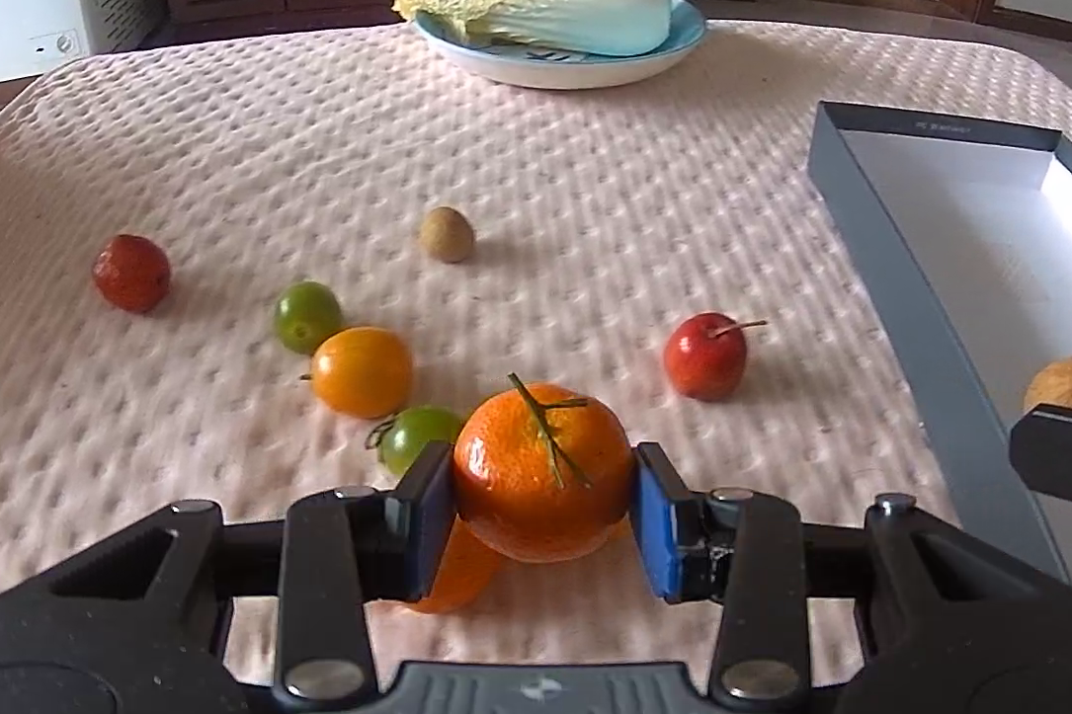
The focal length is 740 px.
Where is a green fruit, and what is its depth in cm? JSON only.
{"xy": [307, 316], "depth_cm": 25.9}
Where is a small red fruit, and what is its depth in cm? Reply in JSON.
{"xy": [131, 272], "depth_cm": 27.1}
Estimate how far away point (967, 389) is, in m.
0.209
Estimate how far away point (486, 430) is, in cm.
14.3
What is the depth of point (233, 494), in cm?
21.6
